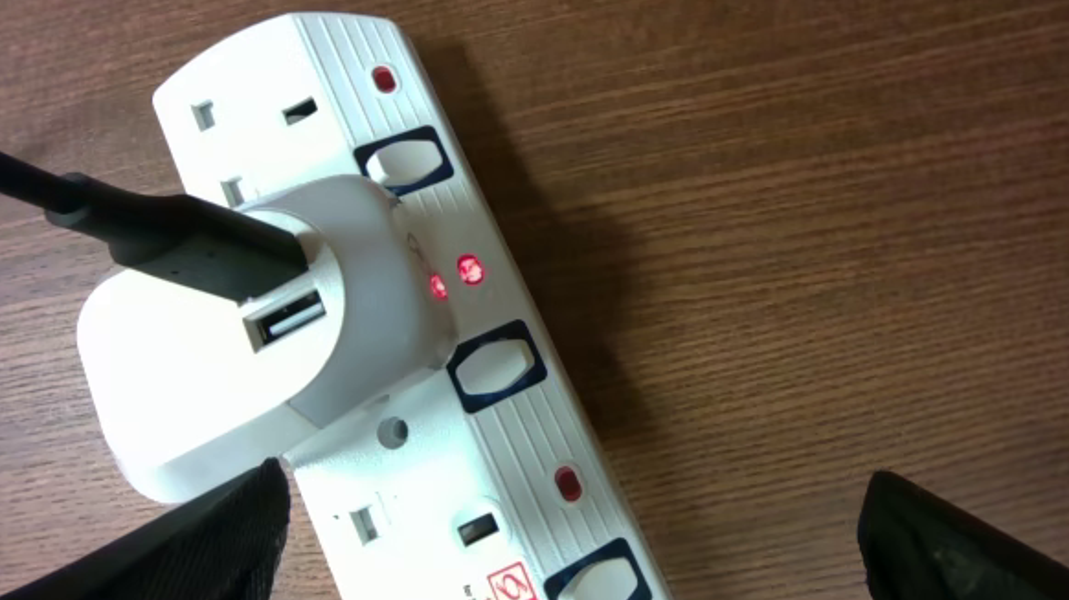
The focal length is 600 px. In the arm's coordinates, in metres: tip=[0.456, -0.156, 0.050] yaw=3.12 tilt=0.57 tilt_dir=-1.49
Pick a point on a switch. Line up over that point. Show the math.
Switch: at (614, 586)
Going straight down, the gripper lands at: (586, 459)
Gap right in the image ≈ 0.007 m
Gap up in the image ≈ -0.027 m
Image right, in the arm's axes = (cos(yaw), sin(yaw)) = (cos(3.12), sin(3.12)) = (-1.000, 0.022)
Image up, in the arm's axes = (-sin(yaw), cos(yaw)) = (-0.022, -1.000)
Move = gap right × image right + gap up × image up = 0.007 × (-1.000, 0.022) + (-0.027) × (-0.022, -1.000) = (-0.006, 0.027) m
New position = tip + move = (0.456, -0.156) + (-0.006, 0.027) = (0.450, -0.129) m
Length of the move = √((-0.006)² + 0.027²) = 0.028 m
Lined up before moving (within 0.02 m)? 0.028 ≥ 0.02, so no
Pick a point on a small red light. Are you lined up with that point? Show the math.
Small red light: at (382, 74)
Going straight down, the gripper lands at: (586, 459)
Gap right in the image ≈ -0.051 m
Gap up in the image ≈ 0.094 m
Image right, in the arm's axes = (cos(yaw), sin(yaw)) = (cos(3.12), sin(3.12)) = (-1.000, 0.022)
Image up, in the arm's axes = (-sin(yaw), cos(yaw)) = (-0.022, -1.000)
Move = gap right × image right + gap up × image up = -0.051 × (-1.000, 0.022) + 0.094 × (-0.022, -1.000) = (0.049, -0.095) m
New position = tip + move = (0.456, -0.156) + (0.049, -0.095) = (0.505, -0.251) m
Length of the move = √(0.049² + (-0.095)²) = 0.107 m
Lined up (within 0.02 m)? 0.107 ≥ 0.02, so no
